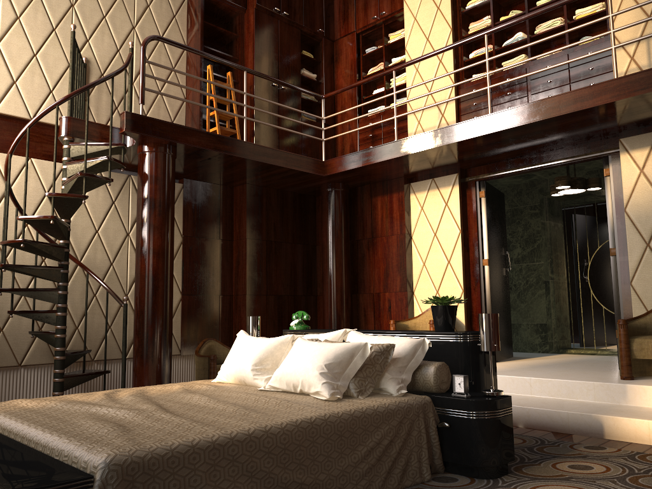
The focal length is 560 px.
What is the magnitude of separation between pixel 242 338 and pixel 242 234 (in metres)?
3.06

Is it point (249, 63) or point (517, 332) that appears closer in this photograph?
point (249, 63)

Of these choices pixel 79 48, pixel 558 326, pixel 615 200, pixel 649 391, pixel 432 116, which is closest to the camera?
pixel 649 391

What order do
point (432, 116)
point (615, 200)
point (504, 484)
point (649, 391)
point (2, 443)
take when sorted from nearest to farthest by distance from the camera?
point (2, 443) < point (504, 484) < point (649, 391) < point (615, 200) < point (432, 116)

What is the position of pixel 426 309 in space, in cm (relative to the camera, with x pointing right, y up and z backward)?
(103, -66, -578)

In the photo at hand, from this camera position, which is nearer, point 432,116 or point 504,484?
point 504,484

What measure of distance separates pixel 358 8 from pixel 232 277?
3588 millimetres

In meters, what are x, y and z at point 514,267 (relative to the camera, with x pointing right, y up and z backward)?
(2.28, -0.28, -6.84)

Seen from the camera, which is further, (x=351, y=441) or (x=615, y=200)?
(x=615, y=200)

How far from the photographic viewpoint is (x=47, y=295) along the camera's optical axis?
14.3 ft

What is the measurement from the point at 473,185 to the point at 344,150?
5.99 ft

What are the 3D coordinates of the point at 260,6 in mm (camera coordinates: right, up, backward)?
(-735, 2661, -6301)

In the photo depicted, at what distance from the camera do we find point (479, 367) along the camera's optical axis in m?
2.95

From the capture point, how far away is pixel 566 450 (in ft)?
10.2

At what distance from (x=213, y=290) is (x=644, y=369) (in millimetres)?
4043

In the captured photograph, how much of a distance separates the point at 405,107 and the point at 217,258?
8.71ft

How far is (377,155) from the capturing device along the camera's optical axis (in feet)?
17.8

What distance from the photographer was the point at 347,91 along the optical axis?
6891 mm

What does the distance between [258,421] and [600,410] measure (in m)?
2.51

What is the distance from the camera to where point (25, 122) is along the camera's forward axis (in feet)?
16.3

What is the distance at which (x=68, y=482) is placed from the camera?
1539 millimetres

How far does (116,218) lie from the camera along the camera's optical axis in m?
5.37

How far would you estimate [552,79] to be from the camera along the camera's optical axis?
5.08 metres
